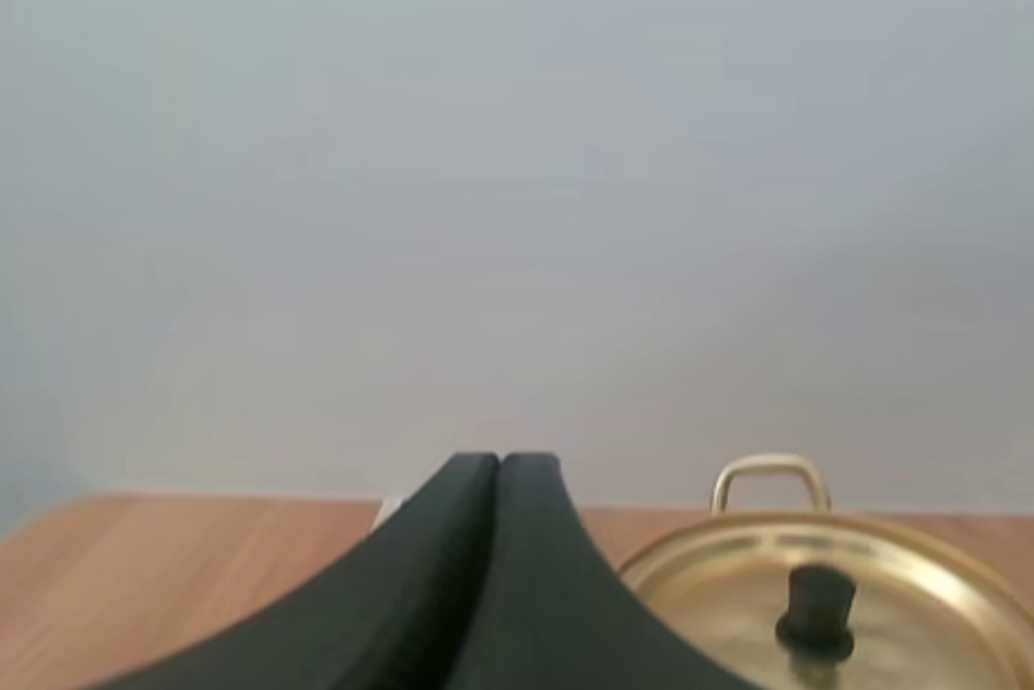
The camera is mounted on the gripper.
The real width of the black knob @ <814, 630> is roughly 0.020 m.
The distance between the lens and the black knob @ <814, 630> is 0.301 m.
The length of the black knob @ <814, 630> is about 0.031 m.
